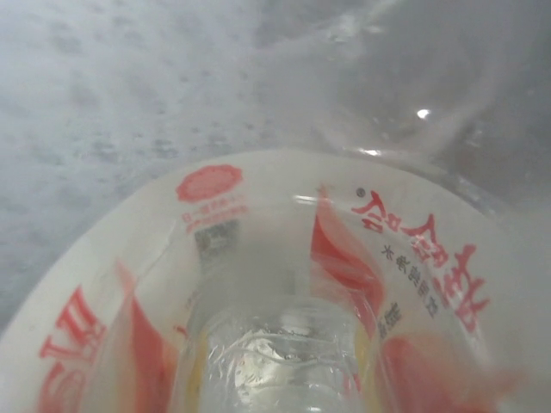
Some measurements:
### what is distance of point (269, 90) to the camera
About 0.494 m

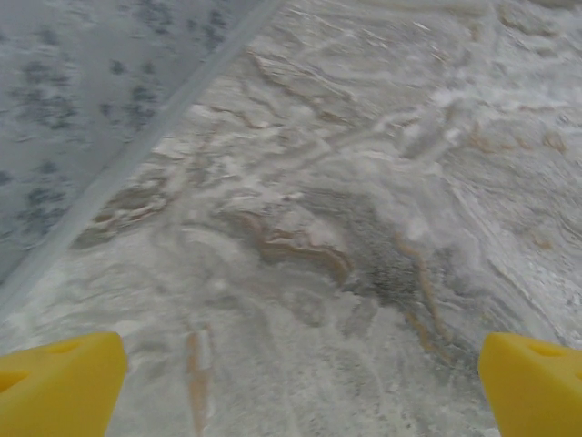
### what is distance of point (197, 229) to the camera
About 0.212 m

